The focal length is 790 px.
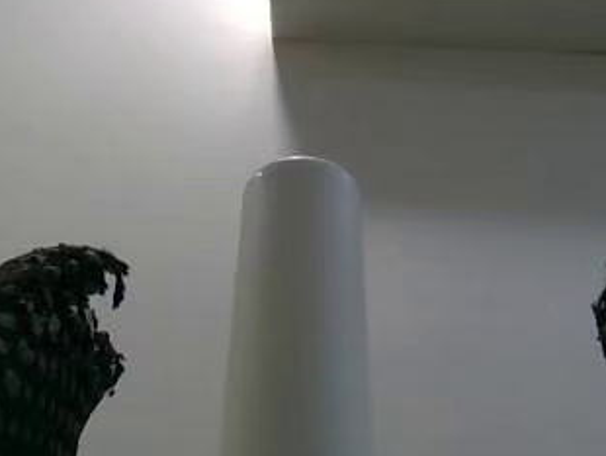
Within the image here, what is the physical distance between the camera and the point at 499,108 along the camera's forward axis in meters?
0.85

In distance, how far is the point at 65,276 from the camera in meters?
0.09

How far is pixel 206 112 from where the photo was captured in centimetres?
85.1

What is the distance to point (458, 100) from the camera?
2.816 ft

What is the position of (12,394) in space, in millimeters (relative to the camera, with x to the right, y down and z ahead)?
(-27, 15, 73)

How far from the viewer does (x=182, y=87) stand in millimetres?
866

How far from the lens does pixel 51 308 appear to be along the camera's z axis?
3.40 inches

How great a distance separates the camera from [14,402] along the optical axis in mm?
73

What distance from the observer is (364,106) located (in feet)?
2.81

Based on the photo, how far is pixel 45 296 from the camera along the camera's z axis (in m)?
0.09
